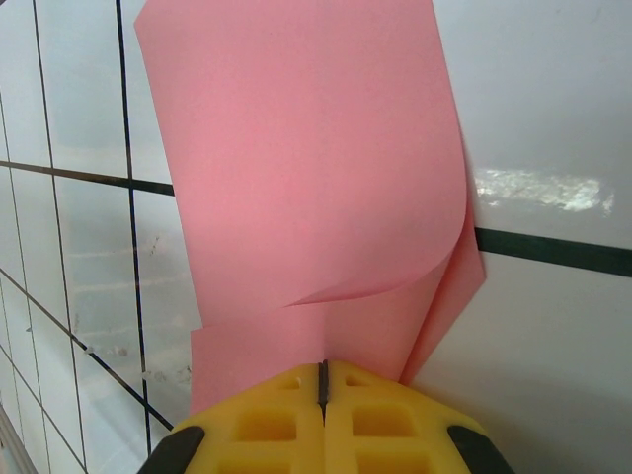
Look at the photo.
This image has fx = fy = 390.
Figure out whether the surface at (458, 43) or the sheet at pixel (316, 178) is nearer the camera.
the surface at (458, 43)
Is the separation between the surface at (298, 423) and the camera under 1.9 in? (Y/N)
N
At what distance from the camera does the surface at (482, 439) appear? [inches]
2.3 in
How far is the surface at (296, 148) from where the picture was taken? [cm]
9.3 cm
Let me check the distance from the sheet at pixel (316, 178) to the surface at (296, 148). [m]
0.009 m
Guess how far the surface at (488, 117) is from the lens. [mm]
64 mm
